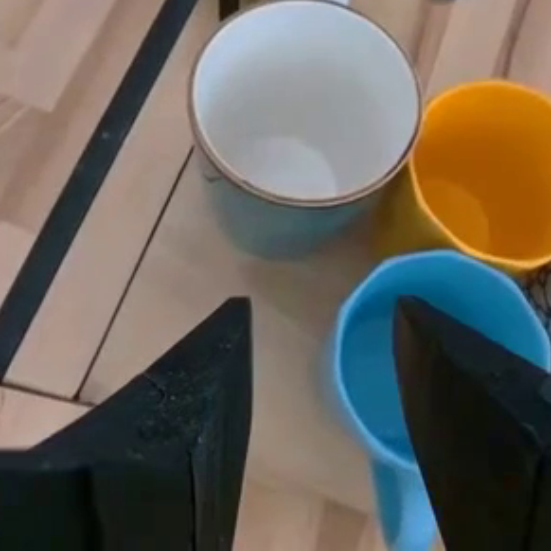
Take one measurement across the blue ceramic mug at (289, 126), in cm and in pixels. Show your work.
Actual size ≈ 9.6 cm
Endpoints: (197, 156), (417, 86)
Size in the image = √((417 - 197)² + (156 - 86)²) = 231 px
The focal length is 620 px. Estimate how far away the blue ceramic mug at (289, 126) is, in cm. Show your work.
Distance from the camera = focal length × actual size / size in the image = 620 × 9.6 / 231 = 25.8 cm
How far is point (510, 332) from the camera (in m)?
0.26
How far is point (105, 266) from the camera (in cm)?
38.3
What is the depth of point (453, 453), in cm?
8.1
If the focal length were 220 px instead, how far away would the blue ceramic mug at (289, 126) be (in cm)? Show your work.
Distance from the camera = focal length × actual size / size in the image = 220 × 9.6 / 231 = 9.1 cm
